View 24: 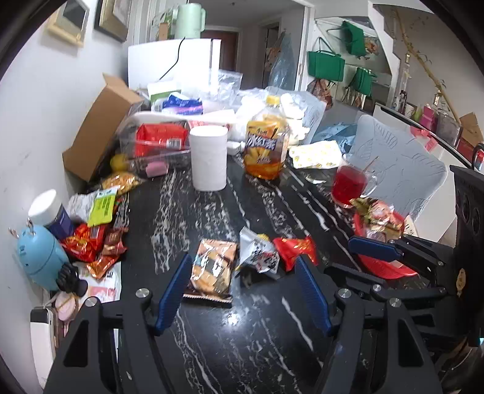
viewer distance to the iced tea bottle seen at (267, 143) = 40.6 centimetres
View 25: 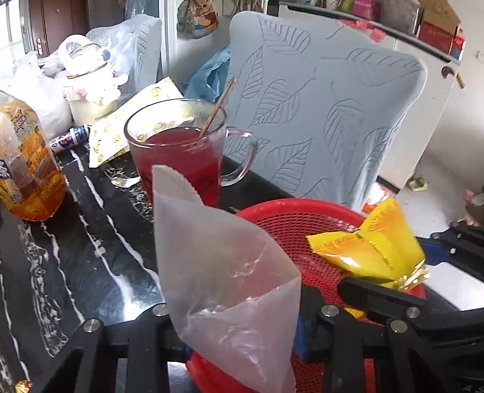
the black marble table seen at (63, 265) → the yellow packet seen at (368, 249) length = 27.4 centimetres
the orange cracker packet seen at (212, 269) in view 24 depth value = 23.5 centimetres
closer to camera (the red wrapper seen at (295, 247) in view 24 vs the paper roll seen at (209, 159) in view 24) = The red wrapper
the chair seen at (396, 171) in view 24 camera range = 52.3 centimetres
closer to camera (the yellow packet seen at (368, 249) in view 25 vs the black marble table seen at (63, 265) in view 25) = The yellow packet
